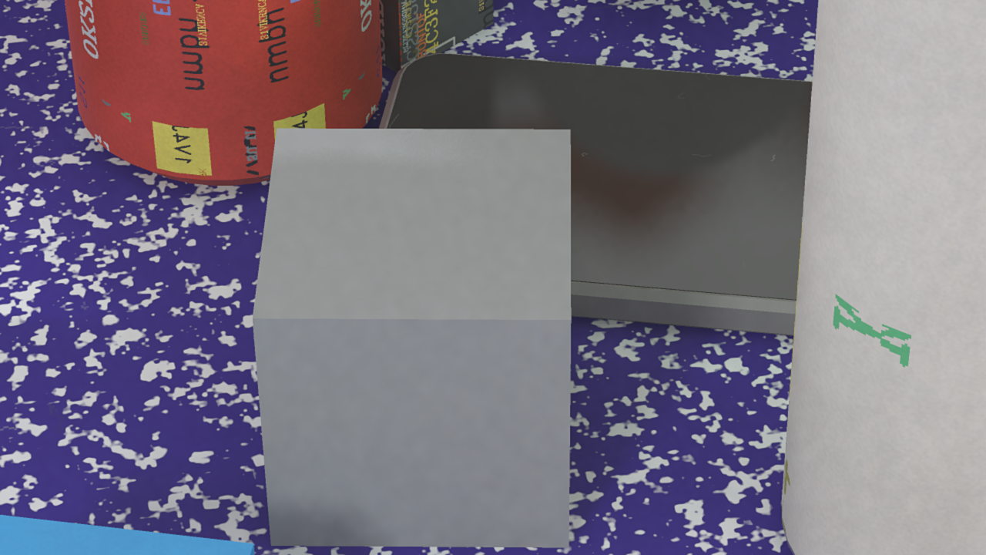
### How far from the camera would you say the spot at pixel (787, 314) is?
(a) 82.4 cm
(b) 129.0 cm
(c) 52.7 cm
(d) 201.8 cm
(c)

### Give me the range from the camera to the cube @ (416, 338).
(a) 80.0 cm
(b) 46.1 cm
(c) 138.8 cm
(d) 26.6 cm
(b)

### Need the closer of the spot at pixel (868, 386) and the spot at pixel (3, 282) to the camera.
(a) the spot at pixel (868, 386)
(b) the spot at pixel (3, 282)
(a)

### What is the distance between the camera and the spot at pixel (903, 310)?
(a) 42.9 cm
(b) 20.2 cm
(a)

### Depth reading at the spot at pixel (981, 475)?
(a) 82.8 cm
(b) 44.5 cm
(c) 23.9 cm
(b)

### How much distance separates the camera from the spot at pixel (68, 461)?
(a) 98.2 cm
(b) 50.8 cm
(b)

### How far is the spot at pixel (572, 95) from me, looking through this camera?
(a) 95.2 cm
(b) 21.1 cm
(c) 34.8 cm
(d) 57.6 cm
(d)

### Next, the distance between the cube @ (416, 338) and the spot at pixel (981, 475).
(a) 4.5 cm
(b) 6.4 cm
(c) 3.2 cm
(d) 9.1 cm
(d)

